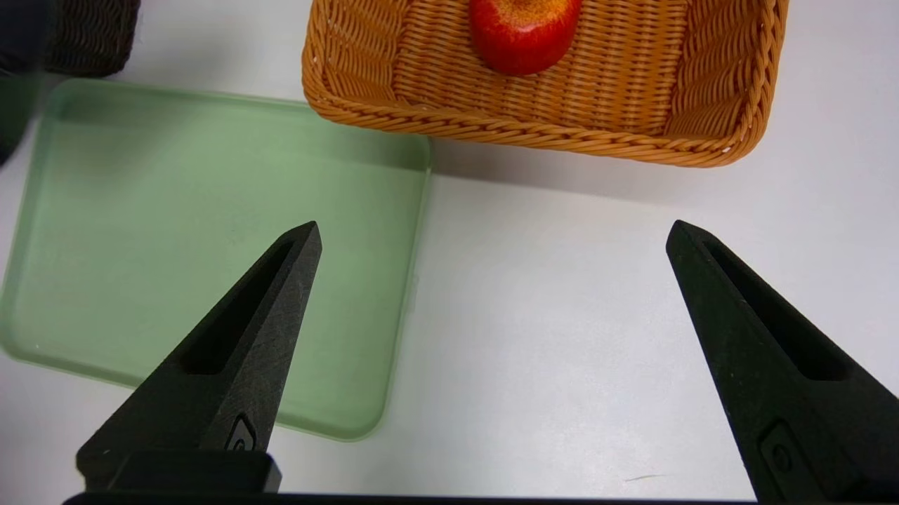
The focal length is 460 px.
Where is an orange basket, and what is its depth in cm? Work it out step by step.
Location: (534, 133)
Opposite edges: (303, 84), (776, 84)
Size in pixels = 776 - 303 = 473 px
Actual size ≈ 29.1 cm
Depth = focal length · actual size / size in pixels = 460 · 29.1 / 473 = 28.3 cm
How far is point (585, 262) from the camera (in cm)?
35.8
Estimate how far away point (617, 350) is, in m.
0.35
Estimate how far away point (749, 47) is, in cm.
27.3
